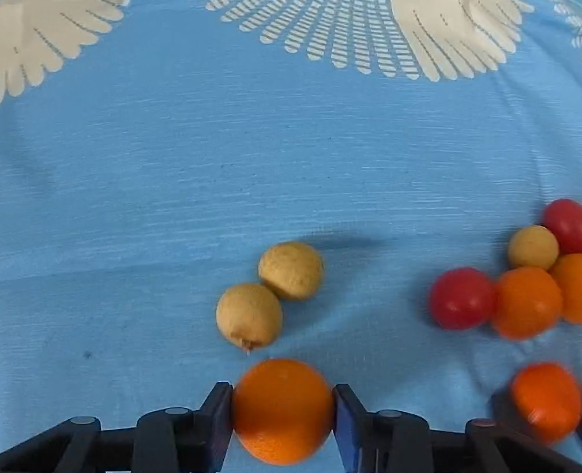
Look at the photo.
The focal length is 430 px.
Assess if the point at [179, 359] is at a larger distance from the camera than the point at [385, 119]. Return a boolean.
False
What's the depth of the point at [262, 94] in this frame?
22.1 centimetres
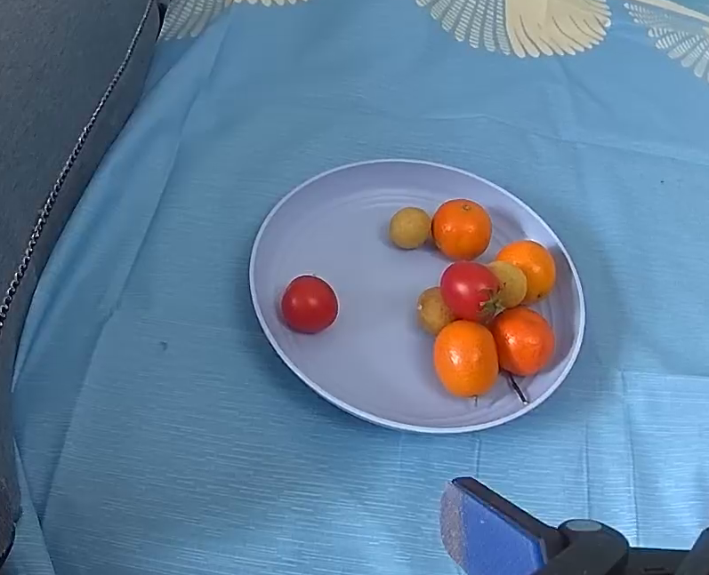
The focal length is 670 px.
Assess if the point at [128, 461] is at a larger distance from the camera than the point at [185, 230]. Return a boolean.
False
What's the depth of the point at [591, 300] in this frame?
40.0 centimetres
